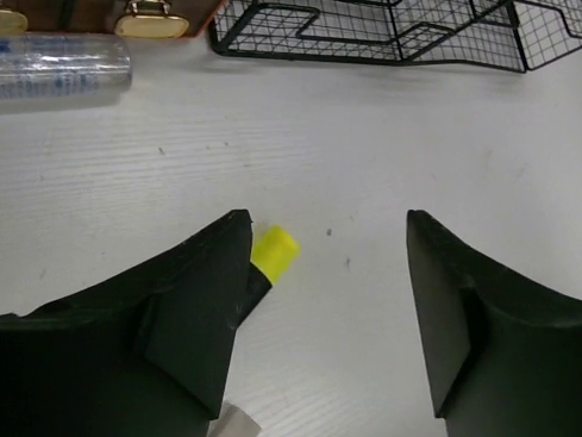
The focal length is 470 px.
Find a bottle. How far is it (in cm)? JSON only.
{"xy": [25, 66], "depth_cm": 23.0}
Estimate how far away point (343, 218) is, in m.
0.356
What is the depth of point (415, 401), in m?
0.353
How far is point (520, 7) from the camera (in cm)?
59.8
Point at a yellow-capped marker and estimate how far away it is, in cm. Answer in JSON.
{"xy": [276, 248], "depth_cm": 30.0}
